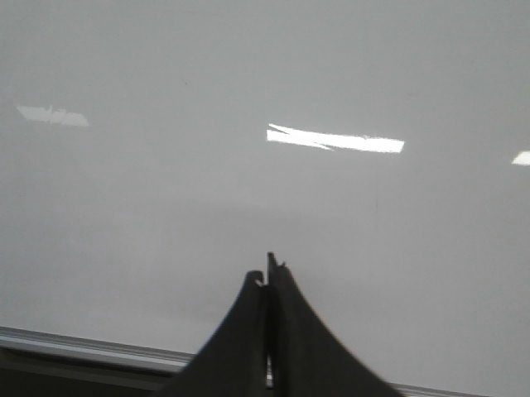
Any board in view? Yes
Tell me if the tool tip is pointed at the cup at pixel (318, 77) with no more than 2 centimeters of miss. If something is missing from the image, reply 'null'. null
